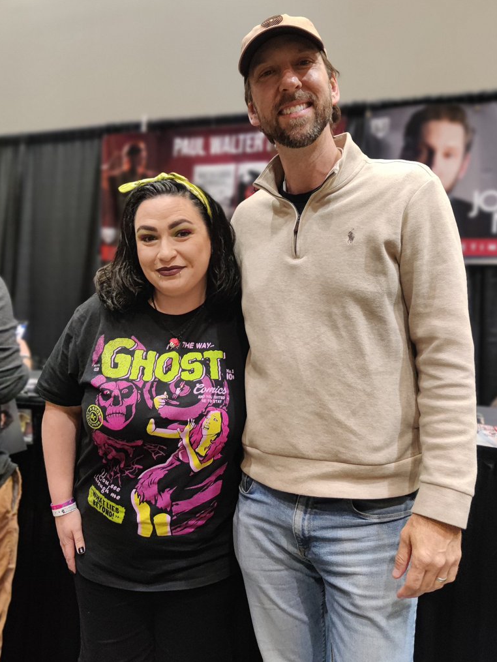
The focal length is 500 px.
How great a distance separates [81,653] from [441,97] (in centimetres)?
294

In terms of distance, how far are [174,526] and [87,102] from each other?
11.6 feet

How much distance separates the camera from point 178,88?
3.45 meters

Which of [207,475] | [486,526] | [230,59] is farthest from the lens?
[230,59]

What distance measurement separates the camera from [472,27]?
9.29 feet

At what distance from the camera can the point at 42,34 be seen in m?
3.72

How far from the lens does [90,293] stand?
3.61 metres

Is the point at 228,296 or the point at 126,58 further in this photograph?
the point at 126,58

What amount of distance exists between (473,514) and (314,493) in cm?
59

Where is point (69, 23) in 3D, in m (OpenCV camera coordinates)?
(-1.32, -2.27, 3.64)

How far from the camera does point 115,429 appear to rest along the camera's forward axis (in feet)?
3.36

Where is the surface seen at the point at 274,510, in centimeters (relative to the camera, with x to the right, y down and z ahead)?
(5, 35, 98)

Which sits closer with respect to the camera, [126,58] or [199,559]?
[199,559]

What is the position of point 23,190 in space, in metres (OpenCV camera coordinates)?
(-1.70, -1.06, 3.76)

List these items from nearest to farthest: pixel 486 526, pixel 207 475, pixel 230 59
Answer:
pixel 207 475
pixel 486 526
pixel 230 59

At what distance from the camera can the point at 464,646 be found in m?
1.28

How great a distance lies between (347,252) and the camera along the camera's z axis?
92cm

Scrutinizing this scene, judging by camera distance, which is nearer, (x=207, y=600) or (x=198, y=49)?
(x=207, y=600)

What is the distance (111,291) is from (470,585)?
1.14 meters

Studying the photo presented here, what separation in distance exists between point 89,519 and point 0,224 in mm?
3364

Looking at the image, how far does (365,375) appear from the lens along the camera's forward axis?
2.97 ft

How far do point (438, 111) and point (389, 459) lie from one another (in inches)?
97.4

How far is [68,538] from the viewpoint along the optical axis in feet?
3.74
